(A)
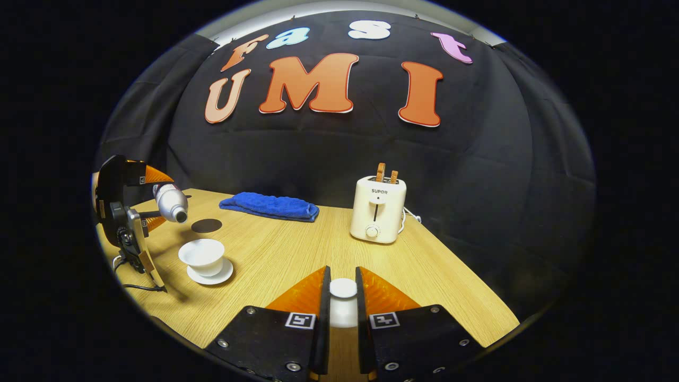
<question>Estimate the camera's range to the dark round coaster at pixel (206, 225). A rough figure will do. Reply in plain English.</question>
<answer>The depth is 36 cm.</answer>
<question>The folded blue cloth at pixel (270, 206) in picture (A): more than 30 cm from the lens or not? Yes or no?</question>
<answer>Yes.</answer>
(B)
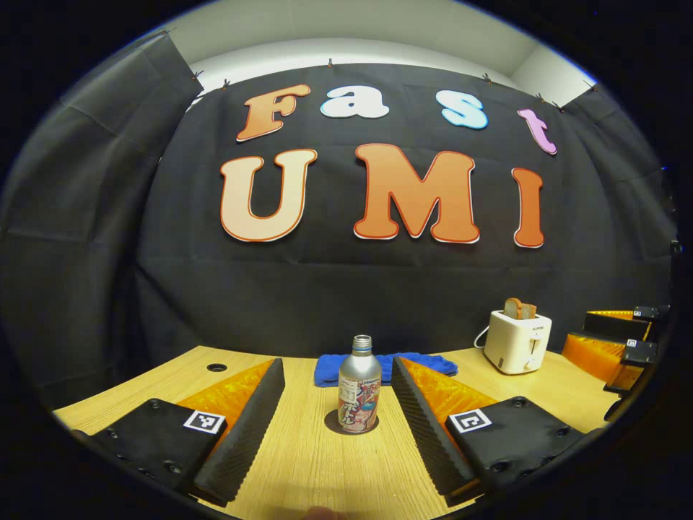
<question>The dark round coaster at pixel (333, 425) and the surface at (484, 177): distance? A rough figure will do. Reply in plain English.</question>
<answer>roughly 82 cm</answer>
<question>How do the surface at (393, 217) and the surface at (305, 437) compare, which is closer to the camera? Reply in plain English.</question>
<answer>The surface at (305, 437) is the nearer one.</answer>
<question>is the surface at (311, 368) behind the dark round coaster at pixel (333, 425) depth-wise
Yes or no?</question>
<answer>Yes.</answer>
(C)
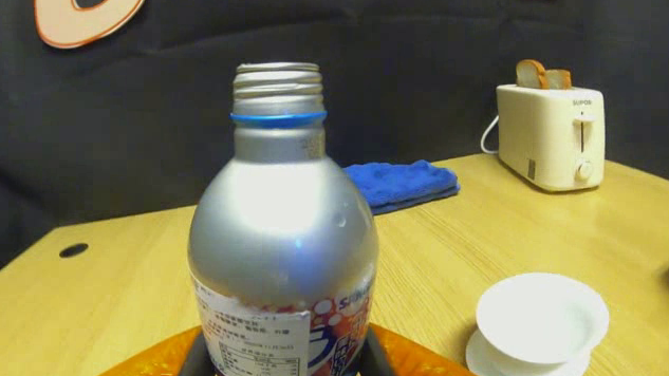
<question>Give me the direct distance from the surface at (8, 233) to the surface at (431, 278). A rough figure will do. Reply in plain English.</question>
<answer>The distance is about 81 cm.</answer>
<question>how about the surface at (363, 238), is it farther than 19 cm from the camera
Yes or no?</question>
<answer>No.</answer>
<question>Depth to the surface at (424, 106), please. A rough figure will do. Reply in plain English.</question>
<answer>About 58 cm from the camera.</answer>
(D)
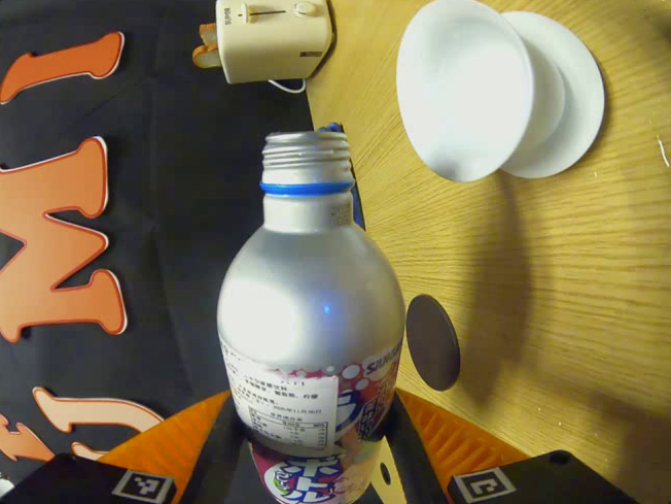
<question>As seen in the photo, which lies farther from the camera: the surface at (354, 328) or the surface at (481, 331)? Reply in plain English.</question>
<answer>That would be the surface at (481, 331).</answer>
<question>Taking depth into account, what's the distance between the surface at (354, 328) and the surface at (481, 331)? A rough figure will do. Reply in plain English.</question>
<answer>That's roughly 14 cm.</answer>
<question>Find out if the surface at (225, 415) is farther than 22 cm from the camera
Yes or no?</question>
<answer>No.</answer>
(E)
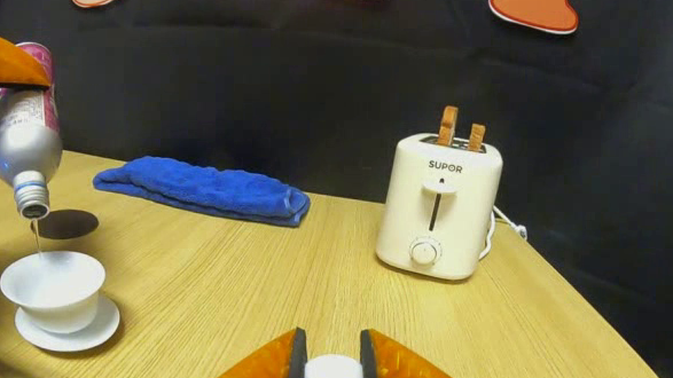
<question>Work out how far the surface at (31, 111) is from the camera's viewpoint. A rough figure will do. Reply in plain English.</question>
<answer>The depth is 20 cm.</answer>
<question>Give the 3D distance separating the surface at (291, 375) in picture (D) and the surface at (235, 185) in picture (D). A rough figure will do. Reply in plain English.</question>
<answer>49 cm or so.</answer>
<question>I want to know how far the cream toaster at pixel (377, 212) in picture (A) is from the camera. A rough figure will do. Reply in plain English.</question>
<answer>Depth: 38 cm.</answer>
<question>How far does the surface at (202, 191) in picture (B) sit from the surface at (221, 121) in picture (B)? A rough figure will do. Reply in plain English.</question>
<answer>My estimate is 34 cm.</answer>
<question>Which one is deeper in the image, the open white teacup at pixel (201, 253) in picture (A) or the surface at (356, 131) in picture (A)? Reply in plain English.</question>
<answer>Looks like the surface at (356, 131) in picture (A).</answer>
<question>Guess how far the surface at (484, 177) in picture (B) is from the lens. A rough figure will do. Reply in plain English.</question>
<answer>Depth: 60 cm.</answer>
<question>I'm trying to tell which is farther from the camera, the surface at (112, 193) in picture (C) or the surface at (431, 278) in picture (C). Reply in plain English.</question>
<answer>I'd go with the surface at (112, 193) in picture (C).</answer>
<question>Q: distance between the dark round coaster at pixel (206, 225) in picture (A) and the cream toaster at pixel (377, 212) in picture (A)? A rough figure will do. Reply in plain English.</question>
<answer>They're about 46 cm apart.</answer>
